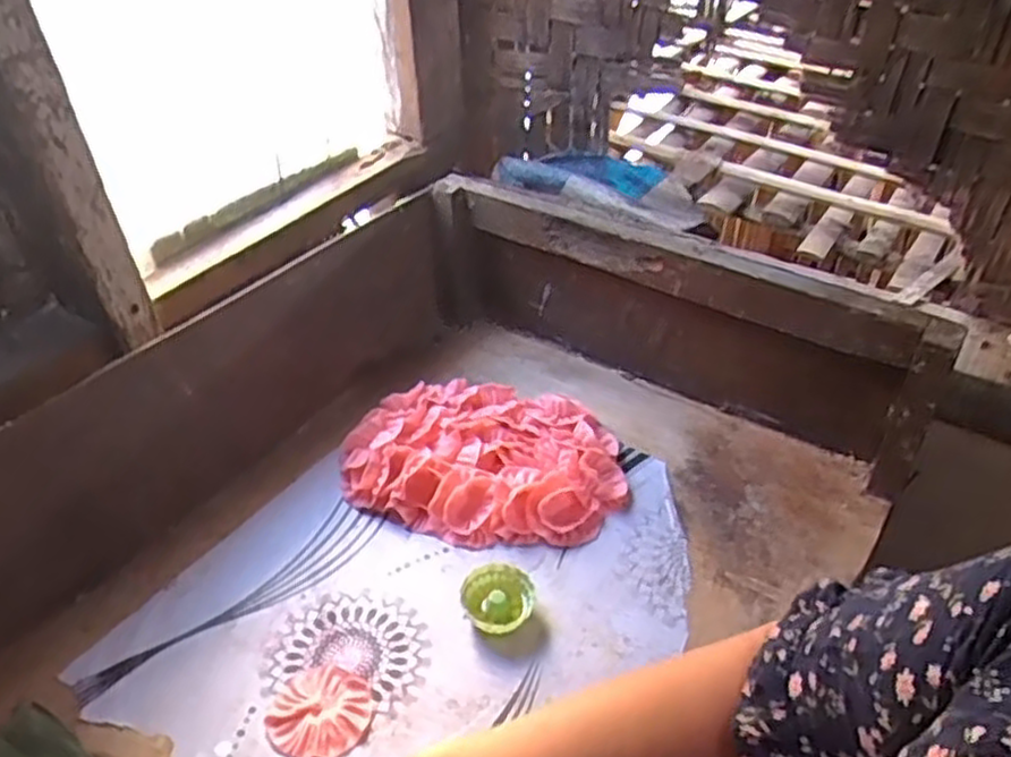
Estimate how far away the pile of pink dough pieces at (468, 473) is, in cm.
82.2
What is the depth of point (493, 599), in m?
0.69
